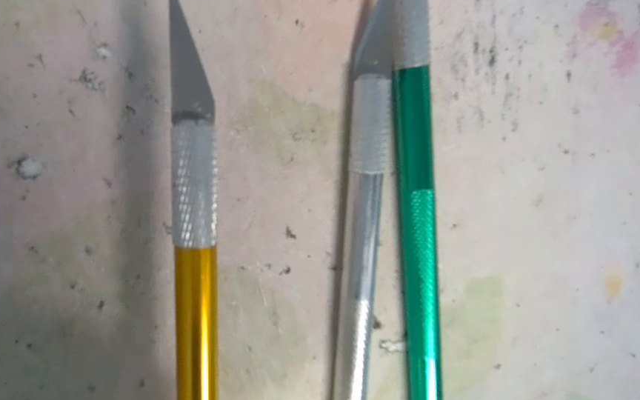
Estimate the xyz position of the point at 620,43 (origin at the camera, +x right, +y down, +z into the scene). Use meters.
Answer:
(0.081, -0.042, 0.164)

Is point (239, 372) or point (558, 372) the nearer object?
point (239, 372)

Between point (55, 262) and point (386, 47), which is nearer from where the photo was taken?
point (55, 262)

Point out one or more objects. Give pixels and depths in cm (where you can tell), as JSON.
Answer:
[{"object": "bare-bladed gold knife", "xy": [196, 332]}, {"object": "uncapped silver knife", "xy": [355, 371], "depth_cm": 12.2}]

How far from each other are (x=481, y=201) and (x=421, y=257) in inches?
1.05

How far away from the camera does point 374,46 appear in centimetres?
11.5

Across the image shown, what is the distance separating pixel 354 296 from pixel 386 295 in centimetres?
1.5

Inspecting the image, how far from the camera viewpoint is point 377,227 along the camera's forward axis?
11.9cm

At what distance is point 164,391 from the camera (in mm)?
101

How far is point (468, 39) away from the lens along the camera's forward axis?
0.134m

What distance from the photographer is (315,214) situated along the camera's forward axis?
116 mm

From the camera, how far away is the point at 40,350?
86 millimetres

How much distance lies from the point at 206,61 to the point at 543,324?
0.121 meters

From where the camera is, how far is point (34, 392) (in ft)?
0.283

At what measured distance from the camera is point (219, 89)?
0.327 feet

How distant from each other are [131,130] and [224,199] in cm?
2.4

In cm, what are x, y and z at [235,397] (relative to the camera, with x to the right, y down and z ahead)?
(-2.0, 4.1, 11.1)
